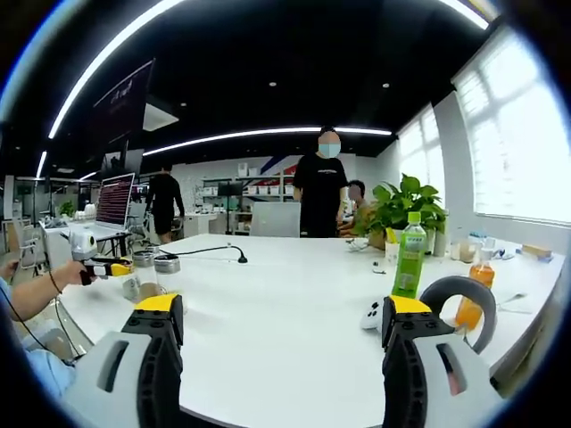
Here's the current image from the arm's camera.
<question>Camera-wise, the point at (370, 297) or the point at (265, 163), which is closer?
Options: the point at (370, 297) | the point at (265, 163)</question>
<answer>the point at (370, 297)</answer>
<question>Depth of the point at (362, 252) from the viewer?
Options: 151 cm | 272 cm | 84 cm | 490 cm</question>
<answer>84 cm</answer>
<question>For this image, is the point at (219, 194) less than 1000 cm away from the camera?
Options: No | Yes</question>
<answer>Yes</answer>
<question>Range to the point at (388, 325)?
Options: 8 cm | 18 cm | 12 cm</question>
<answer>8 cm</answer>
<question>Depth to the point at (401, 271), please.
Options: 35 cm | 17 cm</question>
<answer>35 cm</answer>
